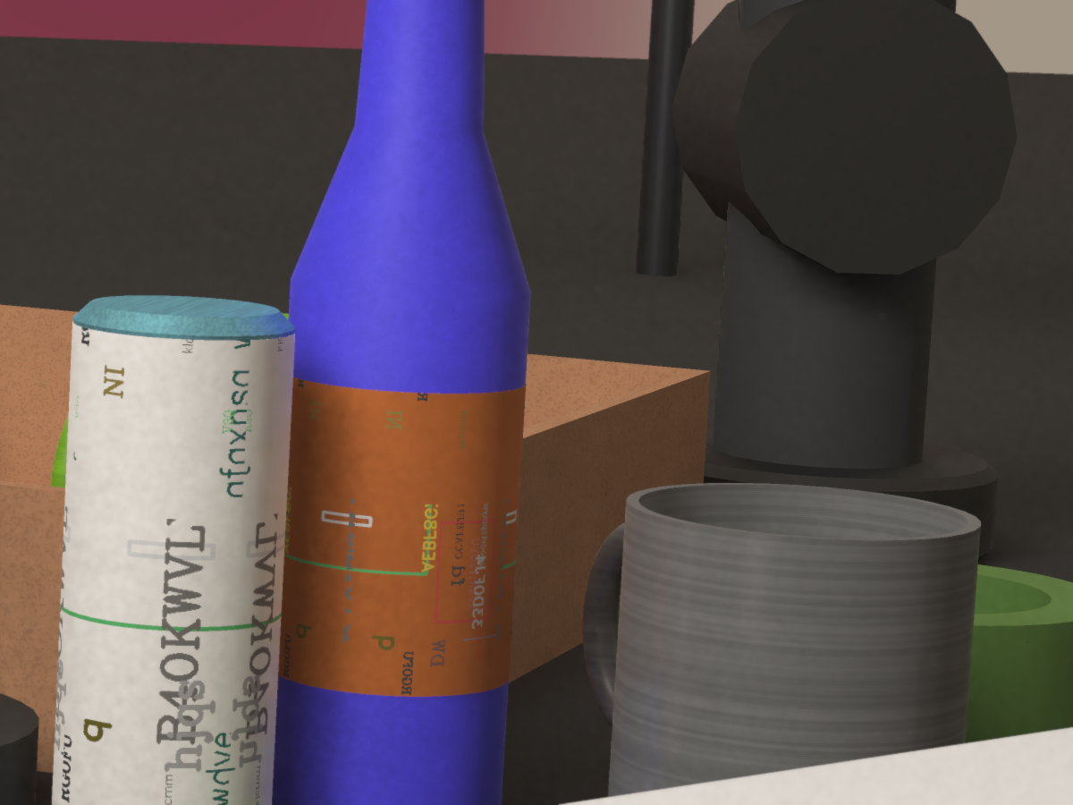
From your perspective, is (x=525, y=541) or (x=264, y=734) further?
(x=525, y=541)

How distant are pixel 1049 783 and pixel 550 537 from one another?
27.33 inches

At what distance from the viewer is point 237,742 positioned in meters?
0.925

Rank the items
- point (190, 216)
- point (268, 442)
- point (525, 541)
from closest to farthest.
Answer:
point (268, 442)
point (525, 541)
point (190, 216)

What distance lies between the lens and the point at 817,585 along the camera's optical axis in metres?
0.926

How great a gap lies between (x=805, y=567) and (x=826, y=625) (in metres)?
0.015

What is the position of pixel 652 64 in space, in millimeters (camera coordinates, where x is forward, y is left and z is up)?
(2548, -76, 221)

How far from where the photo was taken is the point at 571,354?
2.073m

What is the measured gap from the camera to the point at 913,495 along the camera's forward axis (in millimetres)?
1420

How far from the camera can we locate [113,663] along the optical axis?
91.8 centimetres

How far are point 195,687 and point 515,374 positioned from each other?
0.376 ft

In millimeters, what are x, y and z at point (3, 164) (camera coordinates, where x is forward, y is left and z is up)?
(3226, 441, 197)

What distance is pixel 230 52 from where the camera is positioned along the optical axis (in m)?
5.775

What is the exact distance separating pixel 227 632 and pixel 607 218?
2.113m

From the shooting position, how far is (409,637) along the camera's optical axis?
0.953 metres

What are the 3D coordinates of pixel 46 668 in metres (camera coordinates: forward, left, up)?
(1.025, 0.129, -0.070)

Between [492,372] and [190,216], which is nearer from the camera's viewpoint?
[492,372]

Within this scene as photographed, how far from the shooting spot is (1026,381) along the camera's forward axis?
2.071 meters

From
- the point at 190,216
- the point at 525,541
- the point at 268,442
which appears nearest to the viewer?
the point at 268,442

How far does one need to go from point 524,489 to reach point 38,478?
1.083 ft

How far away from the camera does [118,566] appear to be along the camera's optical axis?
915 mm
